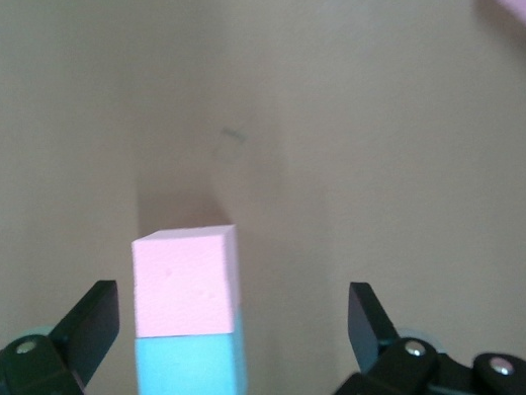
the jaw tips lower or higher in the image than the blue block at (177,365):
higher
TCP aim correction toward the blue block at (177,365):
39mm to the left, 72mm down
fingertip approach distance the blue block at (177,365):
68mm
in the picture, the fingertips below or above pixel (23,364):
above
